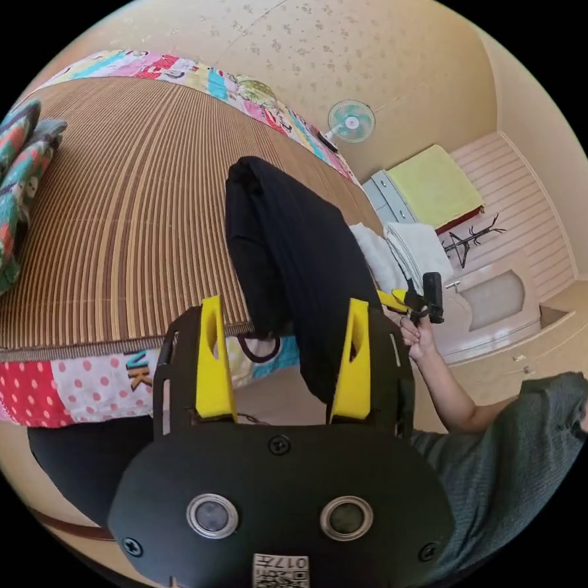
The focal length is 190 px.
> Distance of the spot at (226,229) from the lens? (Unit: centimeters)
The depth is 24.1cm.
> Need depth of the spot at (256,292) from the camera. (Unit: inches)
9.1in, roughly.
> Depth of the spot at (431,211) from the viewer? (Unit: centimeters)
It's roughly 164.0cm from the lens.
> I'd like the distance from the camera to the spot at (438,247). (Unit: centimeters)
Close to 75.9cm.
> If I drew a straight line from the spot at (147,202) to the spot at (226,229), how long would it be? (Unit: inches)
Roughly 4.5in.
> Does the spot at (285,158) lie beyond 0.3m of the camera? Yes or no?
yes
